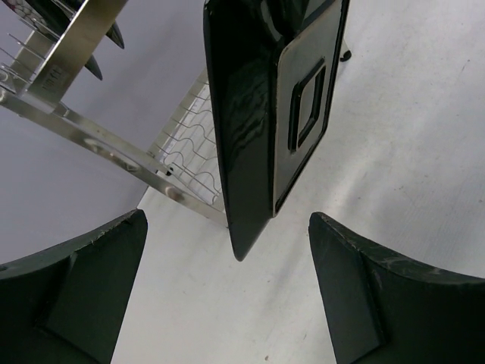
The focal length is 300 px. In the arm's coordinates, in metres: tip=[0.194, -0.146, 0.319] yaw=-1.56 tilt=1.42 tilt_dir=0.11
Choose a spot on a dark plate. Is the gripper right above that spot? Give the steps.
Dark plate: pixel (271, 56)
Going straight down, the gripper lands at: (370, 297)
Gap right in the image ≈ 0.040 m (as if seen from straight overhead; perspective puts the point's pixel left of the landing spot)
Gap up in the image ≈ 0.076 m
Image right, in the arm's axes = (cos(yaw), sin(yaw)) = (cos(-1.56), sin(-1.56)) = (0.011, -1.000)
Image up, in the arm's axes = (-sin(yaw), cos(yaw)) = (1.000, 0.011)
Move = gap right × image right + gap up × image up = 0.040 × (0.011, -1.000) + 0.076 × (1.000, 0.011) = (0.076, -0.039) m
Target = tip + move = (0.194, -0.146) + (0.076, -0.039) = (0.270, -0.185) m
Distance to move = √(0.076² + (-0.039)²) = 0.085 m
Lined up (within 0.02 m)? 0.085 ≥ 0.02, so no
